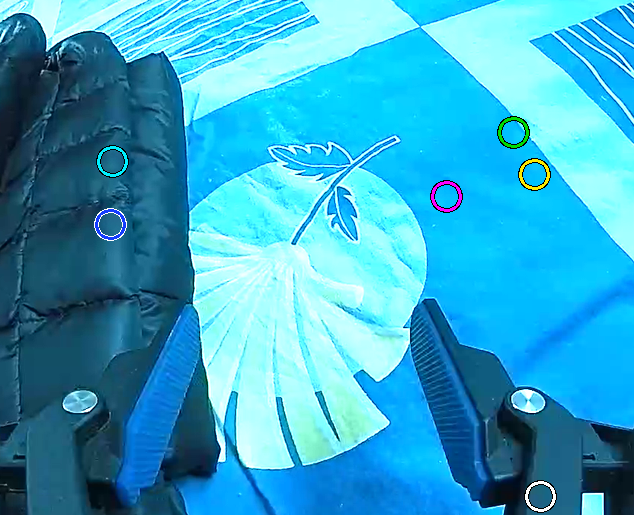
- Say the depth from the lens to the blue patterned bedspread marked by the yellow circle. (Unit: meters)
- 0.171 m.
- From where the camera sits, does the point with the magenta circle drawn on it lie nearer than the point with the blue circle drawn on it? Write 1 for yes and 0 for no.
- 0
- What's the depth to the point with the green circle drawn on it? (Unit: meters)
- 0.183 m.
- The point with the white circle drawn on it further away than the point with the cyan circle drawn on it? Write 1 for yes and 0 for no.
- 0
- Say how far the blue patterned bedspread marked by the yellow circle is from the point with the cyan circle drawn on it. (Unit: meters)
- 0.163 m.
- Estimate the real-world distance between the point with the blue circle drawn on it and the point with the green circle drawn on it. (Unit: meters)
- 0.163 m.
